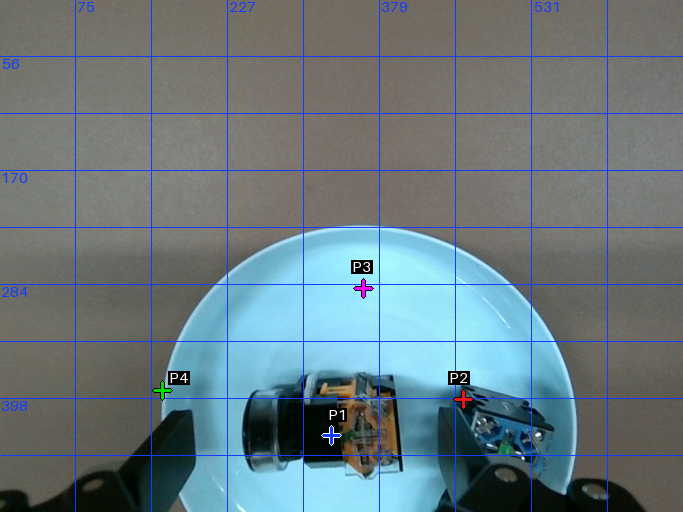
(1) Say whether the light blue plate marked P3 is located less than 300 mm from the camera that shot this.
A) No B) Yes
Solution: B
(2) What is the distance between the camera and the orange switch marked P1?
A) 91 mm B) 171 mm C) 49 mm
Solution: B
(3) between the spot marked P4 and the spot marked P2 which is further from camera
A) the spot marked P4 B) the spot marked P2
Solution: A
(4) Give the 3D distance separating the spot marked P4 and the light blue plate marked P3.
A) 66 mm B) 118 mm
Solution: B
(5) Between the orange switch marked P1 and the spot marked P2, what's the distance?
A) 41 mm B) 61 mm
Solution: B
